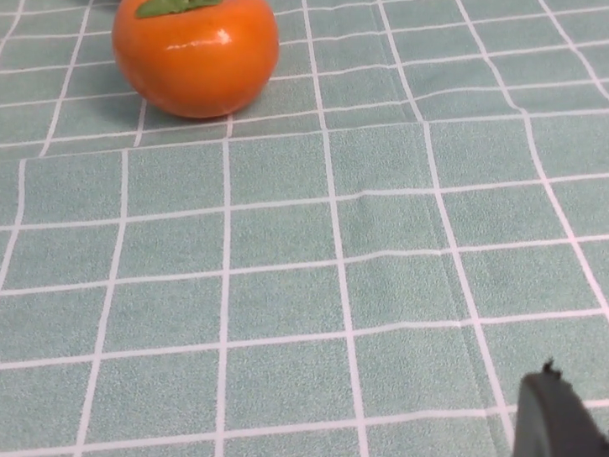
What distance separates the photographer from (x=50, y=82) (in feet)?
1.505

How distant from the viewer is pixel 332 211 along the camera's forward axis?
1.125 ft

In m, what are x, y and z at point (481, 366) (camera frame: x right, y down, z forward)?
(0.063, 0.049, 0.272)

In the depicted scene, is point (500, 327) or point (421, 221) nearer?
point (500, 327)

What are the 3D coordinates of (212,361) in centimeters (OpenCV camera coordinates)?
(-3.4, 5.0, 28.4)

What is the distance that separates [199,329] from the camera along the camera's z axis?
0.296 meters

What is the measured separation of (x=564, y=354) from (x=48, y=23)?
1.344 feet

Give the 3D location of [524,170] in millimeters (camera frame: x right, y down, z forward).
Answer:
(101, -26, 354)

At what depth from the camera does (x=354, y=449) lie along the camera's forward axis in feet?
0.822

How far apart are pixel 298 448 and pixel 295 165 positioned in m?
0.156

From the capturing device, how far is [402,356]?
27.8 centimetres

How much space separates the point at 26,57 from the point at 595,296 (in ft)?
1.222

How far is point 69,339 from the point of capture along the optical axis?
0.298 meters

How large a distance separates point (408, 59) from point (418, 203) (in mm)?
132

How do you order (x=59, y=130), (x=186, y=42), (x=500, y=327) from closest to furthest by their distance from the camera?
(x=500, y=327), (x=186, y=42), (x=59, y=130)

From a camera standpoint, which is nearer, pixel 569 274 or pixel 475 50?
pixel 569 274

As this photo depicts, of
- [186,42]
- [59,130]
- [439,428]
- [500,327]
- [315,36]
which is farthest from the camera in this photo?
[315,36]

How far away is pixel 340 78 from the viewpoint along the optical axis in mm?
433

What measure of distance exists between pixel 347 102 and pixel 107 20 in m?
0.201

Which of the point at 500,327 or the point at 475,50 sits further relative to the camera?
the point at 475,50

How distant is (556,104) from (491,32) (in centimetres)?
8.5

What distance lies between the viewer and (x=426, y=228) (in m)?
0.329

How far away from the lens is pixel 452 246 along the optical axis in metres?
0.319
